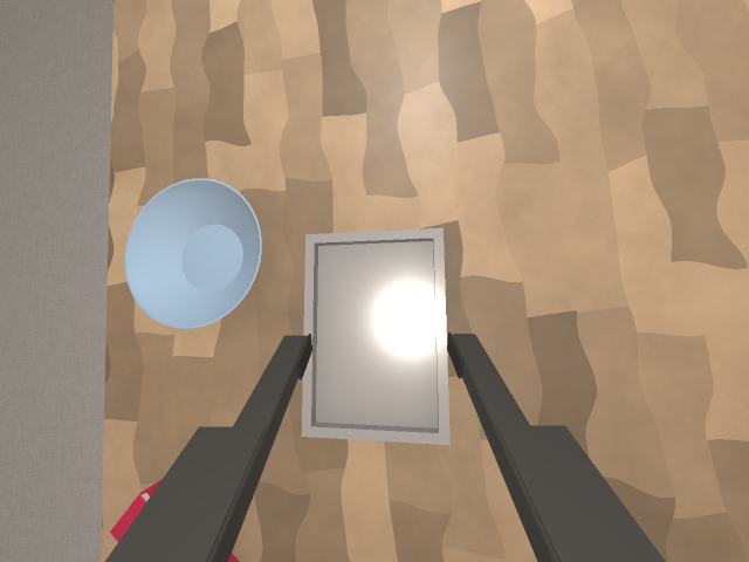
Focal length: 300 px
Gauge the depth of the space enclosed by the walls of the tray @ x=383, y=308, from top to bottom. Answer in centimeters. 1.1
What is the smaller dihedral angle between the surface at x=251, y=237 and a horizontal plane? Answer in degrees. 39
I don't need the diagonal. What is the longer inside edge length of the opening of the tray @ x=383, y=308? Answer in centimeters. 15.3
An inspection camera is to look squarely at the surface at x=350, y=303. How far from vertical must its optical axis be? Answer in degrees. 0
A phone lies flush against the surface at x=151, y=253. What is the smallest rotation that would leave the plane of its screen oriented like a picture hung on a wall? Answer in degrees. 51
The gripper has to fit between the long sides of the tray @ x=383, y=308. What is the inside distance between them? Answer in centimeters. 10.2
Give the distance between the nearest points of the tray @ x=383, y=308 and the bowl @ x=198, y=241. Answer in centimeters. 3.6
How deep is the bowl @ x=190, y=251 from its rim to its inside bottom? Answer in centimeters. 2.8
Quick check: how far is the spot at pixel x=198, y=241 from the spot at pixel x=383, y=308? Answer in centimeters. 19.4
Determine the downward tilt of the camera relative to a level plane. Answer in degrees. 79
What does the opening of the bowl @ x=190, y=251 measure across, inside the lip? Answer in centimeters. 13.0
